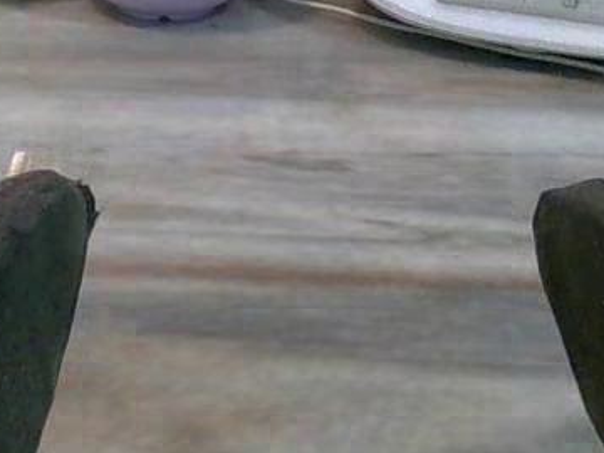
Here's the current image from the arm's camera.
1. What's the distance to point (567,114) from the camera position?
34.2 cm
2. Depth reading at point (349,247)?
23.6 cm
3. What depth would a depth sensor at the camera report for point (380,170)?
28.2 cm
